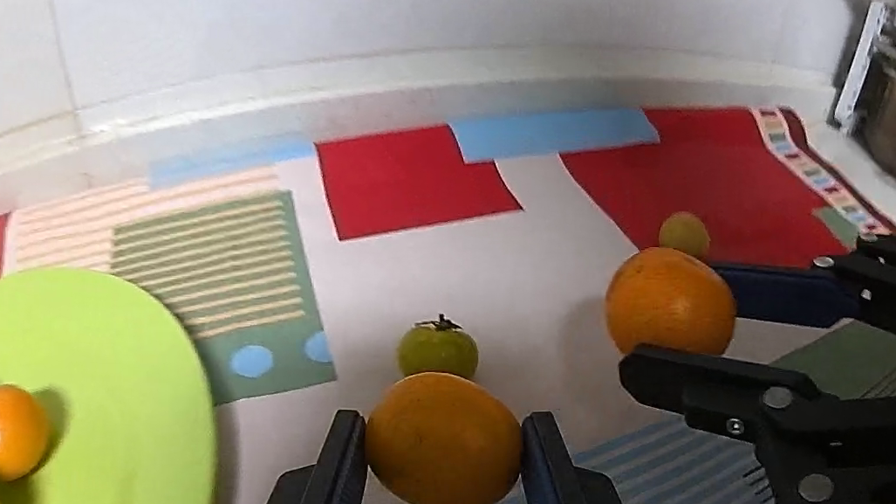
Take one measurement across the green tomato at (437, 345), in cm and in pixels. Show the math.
Real size ~ 2.9 cm
Edge pixels: (399, 344), (477, 347)
Apparent size = sqrt((477 - 399)**2 + (347 - 344)**2) = 78 px
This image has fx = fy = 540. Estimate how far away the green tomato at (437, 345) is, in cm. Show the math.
Depth = focal length * real size / apparent size = 540 * 2.9 / 78 = 20.1 cm
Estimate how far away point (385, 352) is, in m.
0.223
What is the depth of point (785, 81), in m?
0.441
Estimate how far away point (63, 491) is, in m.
0.153
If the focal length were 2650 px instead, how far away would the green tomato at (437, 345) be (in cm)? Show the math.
Depth = focal length * real size / apparent size = 2650 * 2.9 / 78 = 98.5 cm
